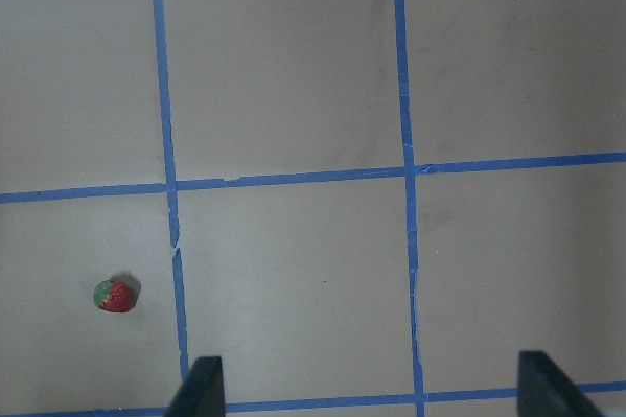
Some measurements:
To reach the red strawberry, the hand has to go left.
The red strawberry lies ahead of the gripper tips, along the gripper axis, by 306 millimetres.
